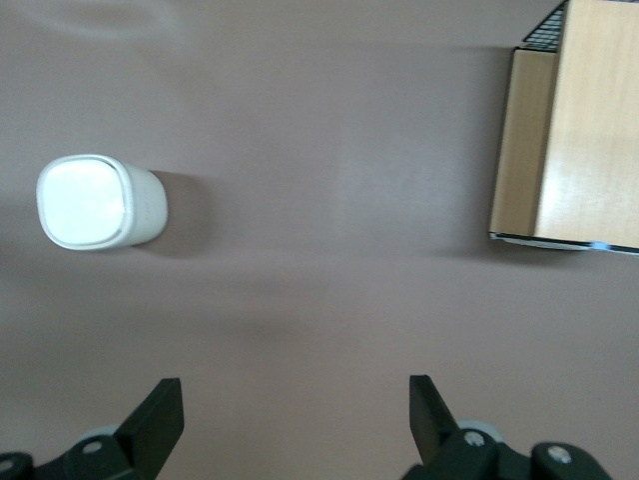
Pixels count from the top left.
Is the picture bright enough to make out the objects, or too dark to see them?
Bright enough
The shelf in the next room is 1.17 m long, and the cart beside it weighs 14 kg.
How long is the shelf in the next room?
1.17 m
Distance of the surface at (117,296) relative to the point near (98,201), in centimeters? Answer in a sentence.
A string stretched from the point near (98,201) to the surface at (117,296) would measure 21.3 cm.
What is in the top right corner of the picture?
A light wood-coloured box-like object
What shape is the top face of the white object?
A rounded square
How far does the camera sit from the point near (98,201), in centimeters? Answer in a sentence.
Relative to the camera, the point near (98,201) sits at a depth of 51.6 cm.
